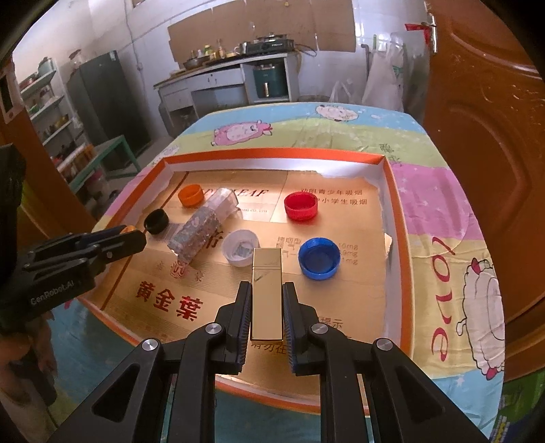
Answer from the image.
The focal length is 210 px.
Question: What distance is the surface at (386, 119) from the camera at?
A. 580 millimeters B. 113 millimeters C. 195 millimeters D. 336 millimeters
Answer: D

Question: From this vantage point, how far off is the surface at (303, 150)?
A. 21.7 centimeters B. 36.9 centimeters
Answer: A

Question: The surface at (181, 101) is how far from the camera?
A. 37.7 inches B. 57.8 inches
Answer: B

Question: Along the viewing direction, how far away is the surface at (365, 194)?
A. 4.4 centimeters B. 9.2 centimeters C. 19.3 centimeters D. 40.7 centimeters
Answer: C

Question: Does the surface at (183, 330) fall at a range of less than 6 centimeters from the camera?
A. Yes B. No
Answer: B

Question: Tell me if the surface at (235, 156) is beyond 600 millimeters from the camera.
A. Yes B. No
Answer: B

